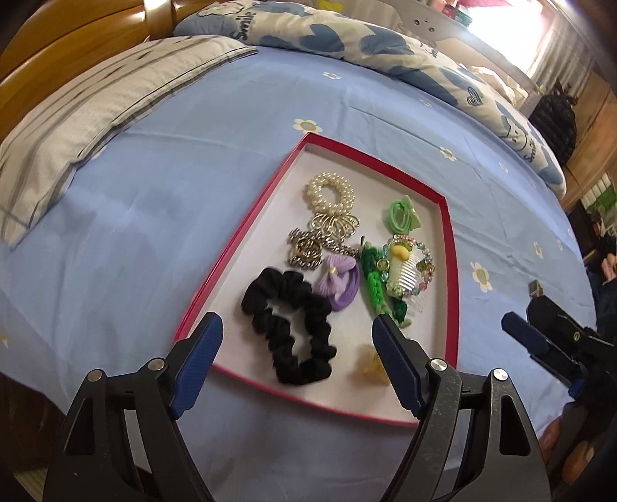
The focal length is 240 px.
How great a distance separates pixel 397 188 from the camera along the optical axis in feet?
0.987

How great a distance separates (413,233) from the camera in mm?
265

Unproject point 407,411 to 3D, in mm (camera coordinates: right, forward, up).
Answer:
(93, 154, -134)

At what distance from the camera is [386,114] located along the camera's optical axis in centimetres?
43.0

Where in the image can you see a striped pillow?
(89, 115)

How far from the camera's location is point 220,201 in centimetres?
22.8

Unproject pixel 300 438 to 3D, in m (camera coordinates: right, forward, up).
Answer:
(0.002, 0.133, -0.132)

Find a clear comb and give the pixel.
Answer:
[408, 278]

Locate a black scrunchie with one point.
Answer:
(289, 328)

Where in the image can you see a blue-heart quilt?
[347,34]

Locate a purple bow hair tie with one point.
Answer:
[339,278]

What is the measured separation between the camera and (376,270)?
0.685 ft

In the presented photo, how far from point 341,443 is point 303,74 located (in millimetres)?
662

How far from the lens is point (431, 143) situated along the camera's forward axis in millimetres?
411

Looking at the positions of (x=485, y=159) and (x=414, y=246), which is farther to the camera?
(x=485, y=159)

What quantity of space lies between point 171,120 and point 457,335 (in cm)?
45.9

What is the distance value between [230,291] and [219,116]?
284 mm

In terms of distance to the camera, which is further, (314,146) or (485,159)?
(485,159)

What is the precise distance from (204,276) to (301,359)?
0.101m

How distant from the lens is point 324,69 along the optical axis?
51.2 cm

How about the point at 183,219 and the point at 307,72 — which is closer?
the point at 183,219

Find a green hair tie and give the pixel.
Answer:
(401, 214)

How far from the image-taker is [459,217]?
310mm
